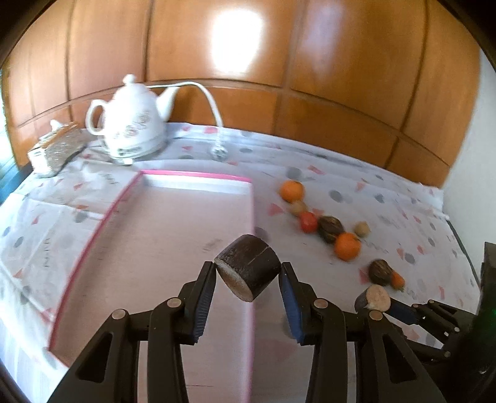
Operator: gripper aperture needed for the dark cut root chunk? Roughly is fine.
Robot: 0.04 metres
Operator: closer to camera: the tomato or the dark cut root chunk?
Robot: the dark cut root chunk
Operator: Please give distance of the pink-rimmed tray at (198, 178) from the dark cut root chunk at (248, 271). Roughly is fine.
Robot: 0.22 metres
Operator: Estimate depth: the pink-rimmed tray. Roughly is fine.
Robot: 0.29 metres
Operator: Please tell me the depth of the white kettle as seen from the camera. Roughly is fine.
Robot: 0.30 metres
